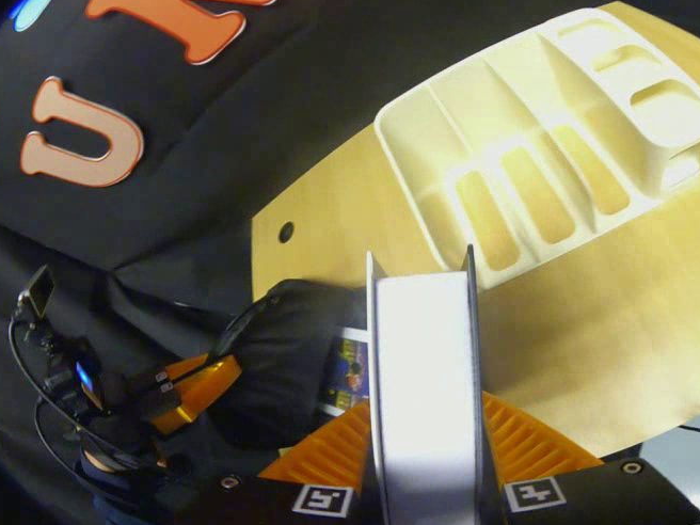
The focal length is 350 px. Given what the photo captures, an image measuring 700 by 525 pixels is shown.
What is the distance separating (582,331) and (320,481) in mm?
353

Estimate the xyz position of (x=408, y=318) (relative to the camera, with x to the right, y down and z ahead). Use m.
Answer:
(0.020, 0.023, 0.120)

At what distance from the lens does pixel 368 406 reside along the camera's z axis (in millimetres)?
136

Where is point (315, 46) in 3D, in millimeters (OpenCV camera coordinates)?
(-76, -390, 448)

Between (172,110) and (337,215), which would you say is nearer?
(172,110)

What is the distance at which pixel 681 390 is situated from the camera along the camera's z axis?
20.7 centimetres

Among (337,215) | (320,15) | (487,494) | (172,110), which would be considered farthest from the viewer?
(337,215)

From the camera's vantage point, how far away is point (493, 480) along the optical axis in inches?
2.91

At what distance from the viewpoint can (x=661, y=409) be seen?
217 millimetres

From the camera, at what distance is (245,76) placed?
1.559 feet

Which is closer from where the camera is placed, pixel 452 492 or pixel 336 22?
pixel 452 492

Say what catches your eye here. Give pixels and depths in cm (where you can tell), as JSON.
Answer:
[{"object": "bookshelf", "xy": [553, 138], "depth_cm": 39.4}, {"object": "schoolbag", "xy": [285, 352]}]

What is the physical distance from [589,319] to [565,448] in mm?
305

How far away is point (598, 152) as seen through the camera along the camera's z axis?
0.35m

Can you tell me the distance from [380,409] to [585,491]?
0.246ft

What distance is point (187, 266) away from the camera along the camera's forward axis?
3.214ft

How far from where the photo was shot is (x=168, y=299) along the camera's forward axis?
100.4 cm

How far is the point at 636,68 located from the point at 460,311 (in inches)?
14.28
